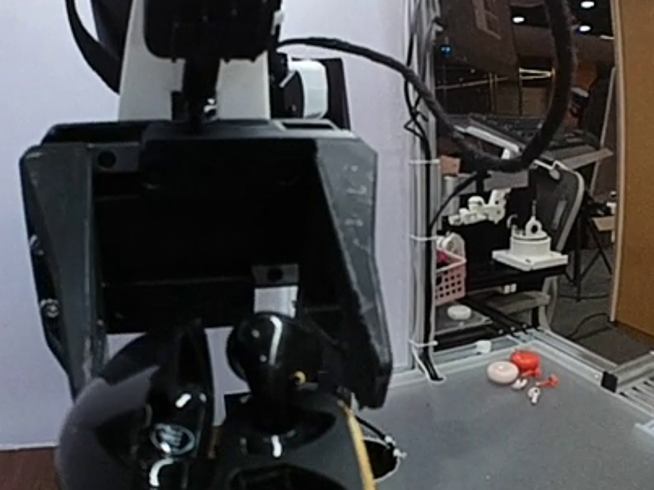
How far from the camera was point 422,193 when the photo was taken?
0.799 m

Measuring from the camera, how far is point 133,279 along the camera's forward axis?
0.552 ft

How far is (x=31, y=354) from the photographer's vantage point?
0.670 meters

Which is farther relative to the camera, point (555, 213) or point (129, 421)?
point (555, 213)

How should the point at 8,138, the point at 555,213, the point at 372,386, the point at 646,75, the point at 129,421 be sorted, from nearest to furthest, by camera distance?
the point at 129,421 < the point at 372,386 < the point at 8,138 < the point at 555,213 < the point at 646,75

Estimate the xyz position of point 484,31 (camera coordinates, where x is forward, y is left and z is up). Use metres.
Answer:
(0.712, -0.226, 0.299)

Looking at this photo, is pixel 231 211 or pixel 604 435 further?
pixel 604 435

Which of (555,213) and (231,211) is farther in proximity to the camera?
(555,213)

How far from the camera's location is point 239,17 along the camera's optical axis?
13.0 cm

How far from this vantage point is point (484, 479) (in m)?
0.567

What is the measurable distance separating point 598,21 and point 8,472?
5029 mm

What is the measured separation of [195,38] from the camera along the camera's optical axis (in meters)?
0.131

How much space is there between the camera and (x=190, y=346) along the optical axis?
94 millimetres

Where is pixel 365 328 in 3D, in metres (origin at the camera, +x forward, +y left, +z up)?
(0.120, -0.009, -0.018)

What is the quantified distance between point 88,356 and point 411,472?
0.571m

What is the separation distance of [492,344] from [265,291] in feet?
2.668

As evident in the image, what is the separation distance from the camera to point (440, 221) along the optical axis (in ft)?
2.658

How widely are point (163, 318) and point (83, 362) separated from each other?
0.239 ft

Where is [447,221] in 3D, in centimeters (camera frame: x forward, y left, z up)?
(127.3, -28.5, 5.5)

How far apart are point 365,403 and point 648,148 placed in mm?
2979

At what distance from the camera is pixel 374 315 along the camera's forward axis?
12.2cm

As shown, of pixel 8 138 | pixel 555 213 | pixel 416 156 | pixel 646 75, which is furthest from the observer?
pixel 646 75

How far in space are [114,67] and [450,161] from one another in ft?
2.168
